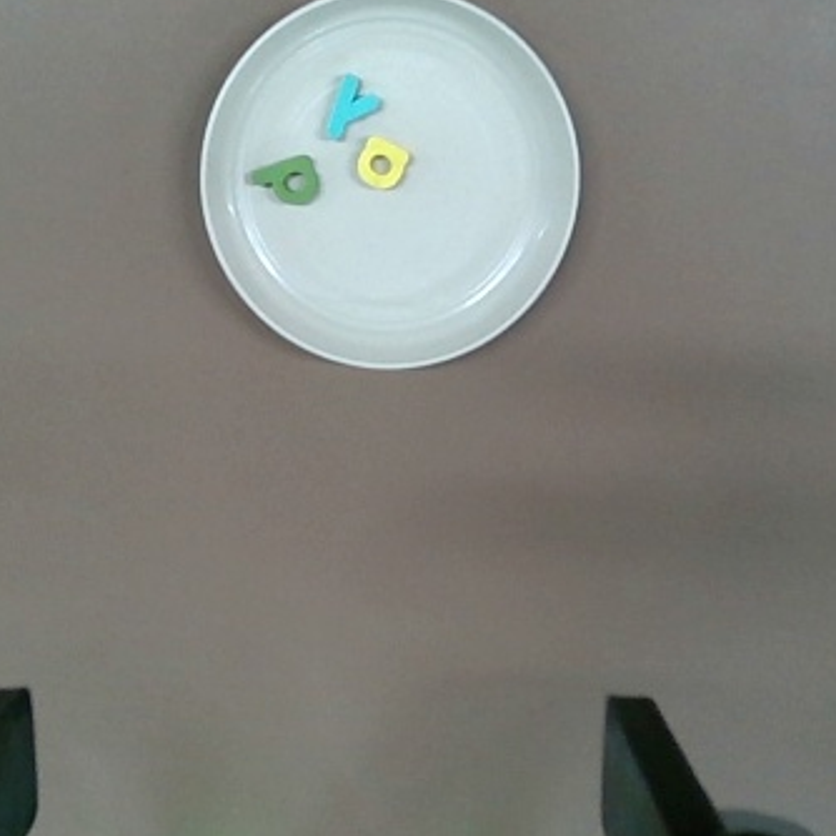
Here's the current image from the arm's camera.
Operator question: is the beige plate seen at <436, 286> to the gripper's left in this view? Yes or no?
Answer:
no
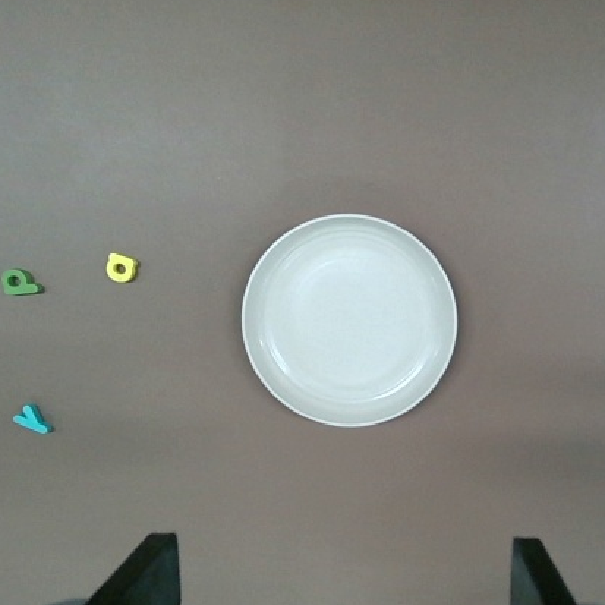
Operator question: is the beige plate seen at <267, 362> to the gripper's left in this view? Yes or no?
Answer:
yes
